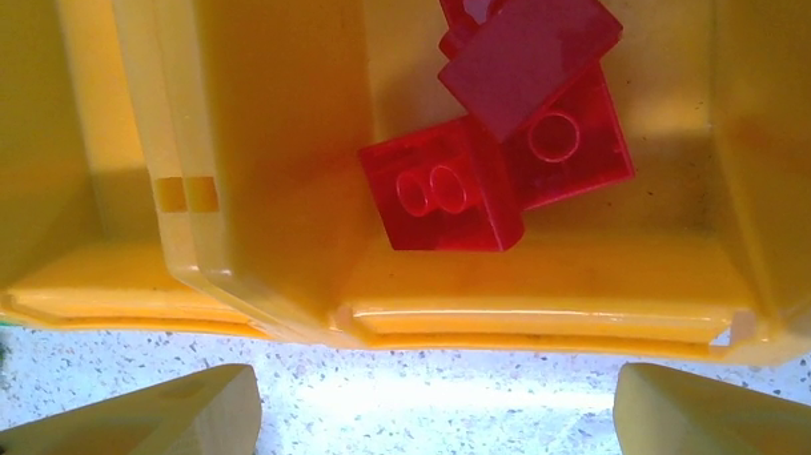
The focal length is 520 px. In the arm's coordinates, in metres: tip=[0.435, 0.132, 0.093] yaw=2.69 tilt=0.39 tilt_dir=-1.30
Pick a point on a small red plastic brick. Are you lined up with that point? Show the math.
Small red plastic brick: pixel (440, 180)
Where the gripper would land: (474, 311)
Error right in the image ≈ -0.009 m
Error up in the image ≈ 0.031 m
Image right, in the arm's axes = (cos(yaw), sin(yaw)) = (cos(2.69), sin(2.69)) = (-0.900, 0.436)
Image up, in the arm's axes = (-sin(yaw), cos(yaw)) = (-0.436, -0.900)
Move = error right * image right + error up * image up = -0.009 * (-0.900, 0.436) + 0.031 * (-0.436, -0.900) = (-0.005, -0.032) m
Target = tip + move = (0.435, 0.132) + (-0.005, -0.032) = (0.430, 0.100) m
Distance to move = sqrt((-0.005)^2 + (-0.032)^2) = 0.032 m
Lined up (within 0.02 m)? 0.032 >= 0.02, so no
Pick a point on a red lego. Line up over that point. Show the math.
Red lego: pixel (546, 31)
Where the gripper would land: (474, 311)
Error right in the image ≈ 0.017 m
Error up in the image ≈ 0.064 m
Image right, in the arm's axes = (cos(yaw), sin(yaw)) = (cos(2.69), sin(2.69)) = (-0.900, 0.436)
Image up, in the arm's axes = (-sin(yaw), cos(yaw)) = (-0.436, -0.900)
Move = error right * image right + error up * image up = 0.017 * (-0.900, 0.436) + 0.064 * (-0.436, -0.900) = (-0.043, -0.050) m
Target = tip + move = (0.435, 0.132) + (-0.043, -0.050) = (0.392, 0.082) m
Distance to move = sqrt((-0.043)^2 + (-0.050)^2) = 0.066 m
Lined up to begin with (within 0.02 m)? 0.066 >= 0.02, so no
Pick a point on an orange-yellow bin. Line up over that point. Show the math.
Orange-yellow bin: pixel (247, 17)
Where the gripper would land: (474, 311)
Error right in the image ≈ -0.042 m
Error up in the image ≈ 0.068 m
Image right, in the arm's axes = (cos(yaw), sin(yaw)) = (cos(2.69), sin(2.69)) = (-0.900, 0.436)
Image up, in the arm's axes = (-sin(yaw), cos(yaw)) = (-0.436, -0.900)
Move = error right * image right + error up * image up = -0.042 * (-0.900, 0.436) + 0.068 * (-0.436, -0.900) = (0.008, -0.080) m
Target = tip + move = (0.435, 0.132) + (0.008, -0.080) = (0.443, 0.052) m
Distance to move = sqrt(0.008^2 + (-0.080)^2) = 0.080 m
Lined up to begin with (within 0.02 m)? 0.080 >= 0.02, so no
